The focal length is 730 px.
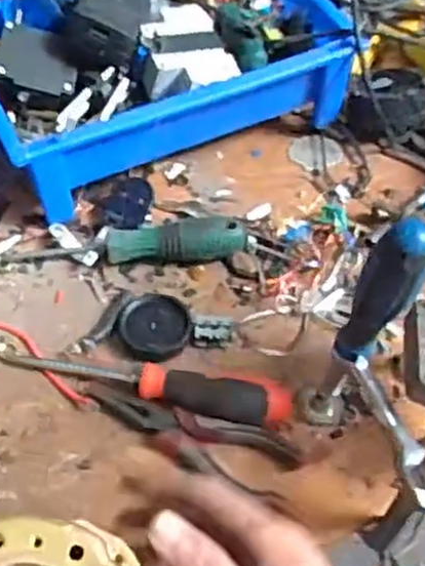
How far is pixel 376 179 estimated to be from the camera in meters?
0.658

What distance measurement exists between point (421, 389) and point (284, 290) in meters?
0.178

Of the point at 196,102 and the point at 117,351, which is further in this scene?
the point at 196,102

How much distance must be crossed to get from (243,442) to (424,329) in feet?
0.449

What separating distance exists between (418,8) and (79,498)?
1.805 ft

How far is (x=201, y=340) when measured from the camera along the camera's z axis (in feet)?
1.761

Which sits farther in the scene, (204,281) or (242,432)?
(204,281)

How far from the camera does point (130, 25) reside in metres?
0.576

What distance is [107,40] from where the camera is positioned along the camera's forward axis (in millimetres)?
570

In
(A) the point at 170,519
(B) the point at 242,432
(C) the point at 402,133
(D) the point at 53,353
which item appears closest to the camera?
(A) the point at 170,519

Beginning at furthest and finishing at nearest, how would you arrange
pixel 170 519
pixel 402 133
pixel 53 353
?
pixel 402 133 → pixel 53 353 → pixel 170 519

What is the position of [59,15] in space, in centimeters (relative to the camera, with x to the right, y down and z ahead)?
(-12.7, -22.0, 61.0)

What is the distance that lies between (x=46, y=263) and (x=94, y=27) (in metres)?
0.186

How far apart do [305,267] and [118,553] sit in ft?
1.046

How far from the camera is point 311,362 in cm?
52.9

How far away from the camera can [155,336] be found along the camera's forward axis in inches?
21.35

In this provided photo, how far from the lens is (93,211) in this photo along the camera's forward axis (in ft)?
2.055

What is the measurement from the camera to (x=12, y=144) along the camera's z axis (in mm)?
545

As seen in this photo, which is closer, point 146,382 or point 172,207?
point 146,382

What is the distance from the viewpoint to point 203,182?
65.4 centimetres

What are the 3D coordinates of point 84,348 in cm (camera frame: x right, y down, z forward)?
(-9.4, 4.8, 53.4)

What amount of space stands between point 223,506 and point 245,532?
0.060ft

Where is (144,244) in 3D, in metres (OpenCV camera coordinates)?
(-0.054, -0.030, 0.573)
